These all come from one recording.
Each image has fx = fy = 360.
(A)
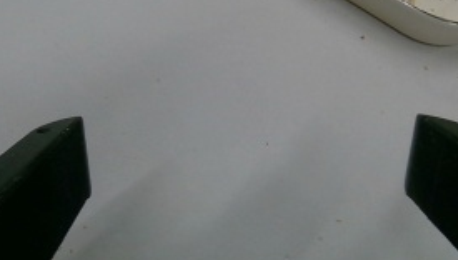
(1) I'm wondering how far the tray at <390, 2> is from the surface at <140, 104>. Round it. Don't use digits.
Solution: Twelve centimetres
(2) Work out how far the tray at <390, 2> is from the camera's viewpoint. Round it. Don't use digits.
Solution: Sixteen centimetres
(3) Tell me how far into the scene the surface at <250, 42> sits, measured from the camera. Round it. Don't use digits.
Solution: Sixteen centimetres
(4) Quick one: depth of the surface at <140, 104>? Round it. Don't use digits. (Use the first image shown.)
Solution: Fourteen centimetres
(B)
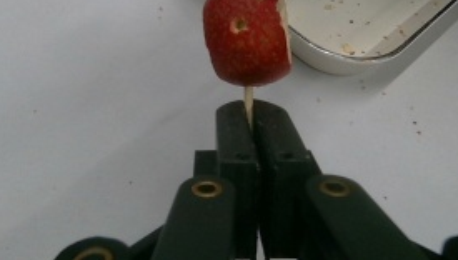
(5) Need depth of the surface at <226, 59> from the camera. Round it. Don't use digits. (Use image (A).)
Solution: Sixteen centimetres
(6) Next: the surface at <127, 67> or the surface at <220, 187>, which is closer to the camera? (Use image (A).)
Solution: The surface at <220, 187>
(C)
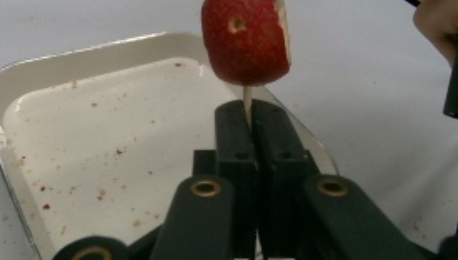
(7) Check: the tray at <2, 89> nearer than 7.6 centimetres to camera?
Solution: No
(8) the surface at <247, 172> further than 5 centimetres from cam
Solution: Yes
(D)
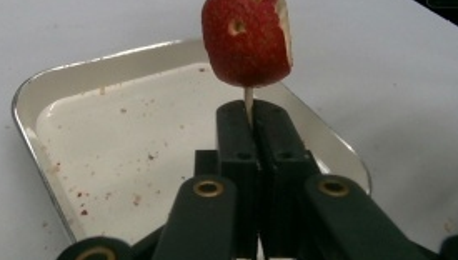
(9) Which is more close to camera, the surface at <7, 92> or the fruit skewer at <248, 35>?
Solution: The fruit skewer at <248, 35>
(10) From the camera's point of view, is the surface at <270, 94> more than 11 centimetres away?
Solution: Yes
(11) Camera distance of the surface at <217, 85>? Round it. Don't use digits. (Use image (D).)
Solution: Twenty-four centimetres
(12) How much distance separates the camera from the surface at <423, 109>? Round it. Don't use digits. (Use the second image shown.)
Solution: Sixteen centimetres
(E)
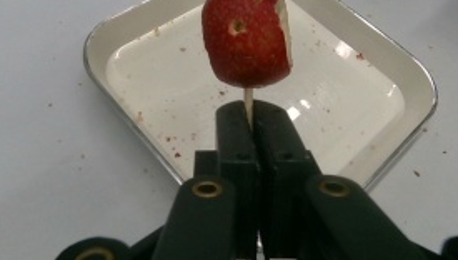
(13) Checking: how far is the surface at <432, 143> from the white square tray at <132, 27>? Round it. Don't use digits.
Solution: Eighteen centimetres
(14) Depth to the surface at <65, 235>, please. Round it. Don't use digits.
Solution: Fifteen centimetres
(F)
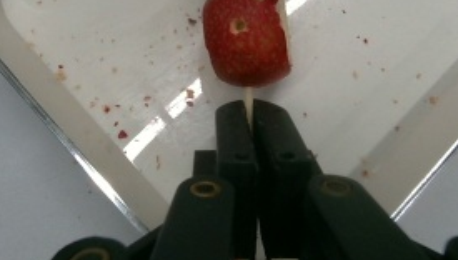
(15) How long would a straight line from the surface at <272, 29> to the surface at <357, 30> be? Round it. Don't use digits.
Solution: Five centimetres
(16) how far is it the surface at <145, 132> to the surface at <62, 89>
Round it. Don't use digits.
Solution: Three centimetres
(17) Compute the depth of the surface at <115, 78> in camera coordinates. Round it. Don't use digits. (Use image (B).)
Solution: Fifteen centimetres
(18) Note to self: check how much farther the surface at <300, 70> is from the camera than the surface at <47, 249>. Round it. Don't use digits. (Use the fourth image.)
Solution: Fourteen centimetres
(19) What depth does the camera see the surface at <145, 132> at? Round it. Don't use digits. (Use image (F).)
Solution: Eleven centimetres
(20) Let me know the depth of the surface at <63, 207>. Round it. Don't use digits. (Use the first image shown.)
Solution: Eight centimetres
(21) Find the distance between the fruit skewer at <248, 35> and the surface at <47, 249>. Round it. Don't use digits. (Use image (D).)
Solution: Twelve centimetres
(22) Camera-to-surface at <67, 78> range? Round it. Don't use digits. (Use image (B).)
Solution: Fifteen centimetres
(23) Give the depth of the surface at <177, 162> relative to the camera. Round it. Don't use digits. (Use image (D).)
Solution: Nineteen centimetres
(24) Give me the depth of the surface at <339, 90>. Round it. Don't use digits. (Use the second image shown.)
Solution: Sixteen centimetres
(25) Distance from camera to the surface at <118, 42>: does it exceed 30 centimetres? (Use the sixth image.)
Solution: No
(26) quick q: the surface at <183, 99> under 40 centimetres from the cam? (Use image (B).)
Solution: Yes
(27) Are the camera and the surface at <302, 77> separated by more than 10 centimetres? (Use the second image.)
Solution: Yes
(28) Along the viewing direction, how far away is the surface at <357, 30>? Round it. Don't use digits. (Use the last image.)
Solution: Twelve centimetres
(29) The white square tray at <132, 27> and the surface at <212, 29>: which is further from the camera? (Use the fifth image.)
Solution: The white square tray at <132, 27>
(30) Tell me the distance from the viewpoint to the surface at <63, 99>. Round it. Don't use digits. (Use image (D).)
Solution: Twenty centimetres
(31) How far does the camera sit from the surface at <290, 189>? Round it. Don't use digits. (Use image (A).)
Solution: Thirteen centimetres
